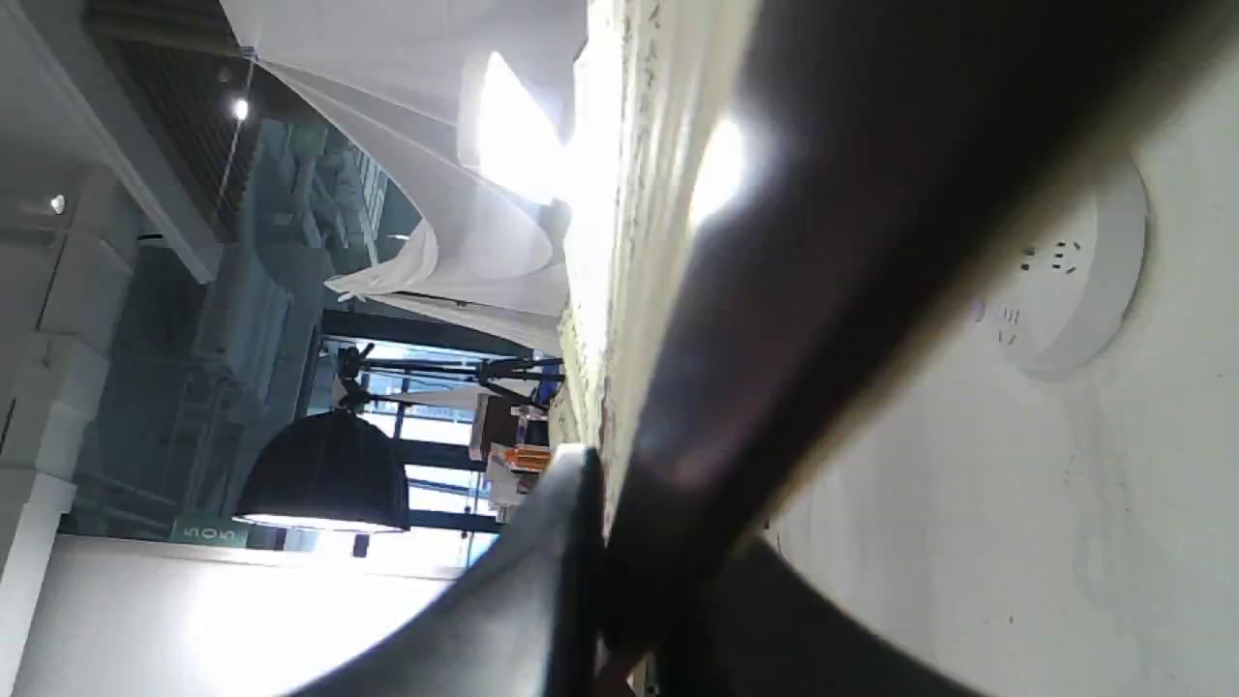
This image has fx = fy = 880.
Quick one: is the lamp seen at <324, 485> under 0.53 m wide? no
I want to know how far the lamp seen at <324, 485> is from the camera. The camera sees the lamp seen at <324, 485> at a depth of 4.04 m.
